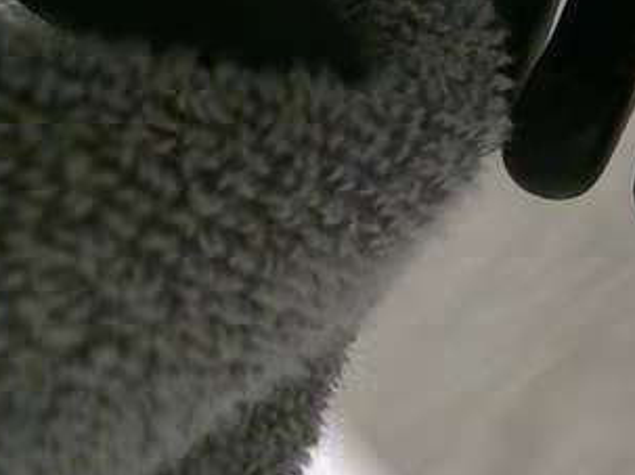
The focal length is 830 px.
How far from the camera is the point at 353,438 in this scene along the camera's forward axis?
26.25 inches

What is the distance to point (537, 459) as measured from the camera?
58.9cm

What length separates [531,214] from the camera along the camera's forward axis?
62.6 centimetres

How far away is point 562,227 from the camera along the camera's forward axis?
0.609m

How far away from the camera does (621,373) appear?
56.8 cm

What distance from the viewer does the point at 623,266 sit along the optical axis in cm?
57.9

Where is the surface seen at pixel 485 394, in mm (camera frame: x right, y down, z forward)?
(127, 119, 619)

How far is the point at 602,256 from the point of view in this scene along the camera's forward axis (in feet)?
1.931

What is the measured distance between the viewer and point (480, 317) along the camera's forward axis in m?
0.632

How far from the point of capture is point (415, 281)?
666 mm
